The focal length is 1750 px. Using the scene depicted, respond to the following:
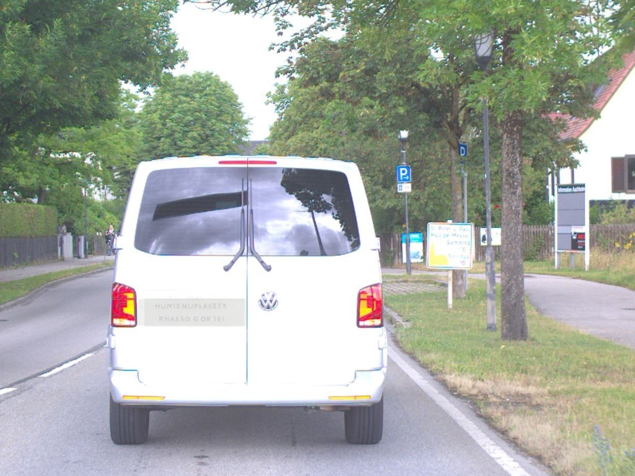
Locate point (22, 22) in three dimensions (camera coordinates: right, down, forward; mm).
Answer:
(-5667, -4126, 33679)

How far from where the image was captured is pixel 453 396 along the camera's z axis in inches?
627

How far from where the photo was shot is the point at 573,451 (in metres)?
11.5

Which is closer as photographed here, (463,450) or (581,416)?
(463,450)

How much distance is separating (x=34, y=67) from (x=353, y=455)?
21.6 m

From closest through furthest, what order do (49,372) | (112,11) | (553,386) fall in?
(553,386) → (49,372) → (112,11)

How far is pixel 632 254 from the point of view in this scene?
154 ft

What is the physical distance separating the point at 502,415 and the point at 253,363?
3.61 m

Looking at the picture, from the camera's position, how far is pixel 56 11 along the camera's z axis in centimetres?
3440

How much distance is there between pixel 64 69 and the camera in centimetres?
3385

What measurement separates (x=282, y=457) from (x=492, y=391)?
4586 millimetres

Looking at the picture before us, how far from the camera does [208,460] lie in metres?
11.3

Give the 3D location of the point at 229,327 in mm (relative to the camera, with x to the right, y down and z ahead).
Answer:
(-553, 554, 10958)

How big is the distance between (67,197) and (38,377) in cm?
5994

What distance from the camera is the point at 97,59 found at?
113ft

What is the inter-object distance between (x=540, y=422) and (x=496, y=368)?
16.0ft

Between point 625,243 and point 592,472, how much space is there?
43189mm

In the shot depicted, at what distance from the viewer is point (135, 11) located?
3474cm

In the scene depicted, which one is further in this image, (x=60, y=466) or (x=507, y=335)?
(x=507, y=335)

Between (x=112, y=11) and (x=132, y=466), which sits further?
(x=112, y=11)

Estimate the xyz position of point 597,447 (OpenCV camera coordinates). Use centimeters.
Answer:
(185, 137, 1160)

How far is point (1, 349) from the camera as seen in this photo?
73.3 ft

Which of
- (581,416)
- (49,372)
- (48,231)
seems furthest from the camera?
(48,231)
